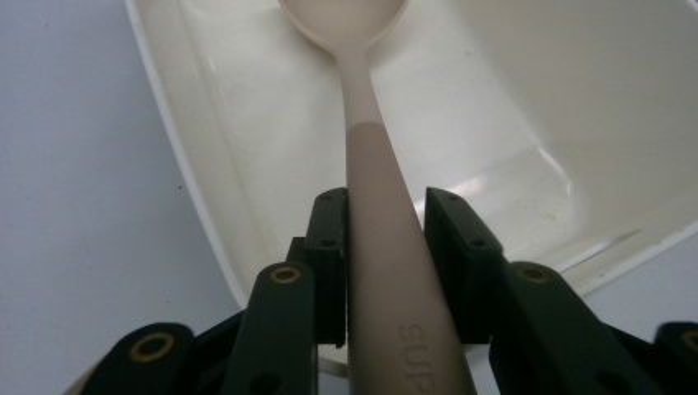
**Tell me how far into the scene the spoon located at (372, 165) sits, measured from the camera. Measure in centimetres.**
12 centimetres or so.

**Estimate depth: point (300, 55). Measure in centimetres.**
Roughly 23 centimetres from the viewpoint.

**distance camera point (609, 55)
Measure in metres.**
0.17 metres from the camera.

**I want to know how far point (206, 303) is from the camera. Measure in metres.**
Its depth is about 0.17 metres.

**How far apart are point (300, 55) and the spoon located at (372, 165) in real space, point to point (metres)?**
Roughly 0.14 metres in a straight line.

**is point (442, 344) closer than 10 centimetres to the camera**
Yes.

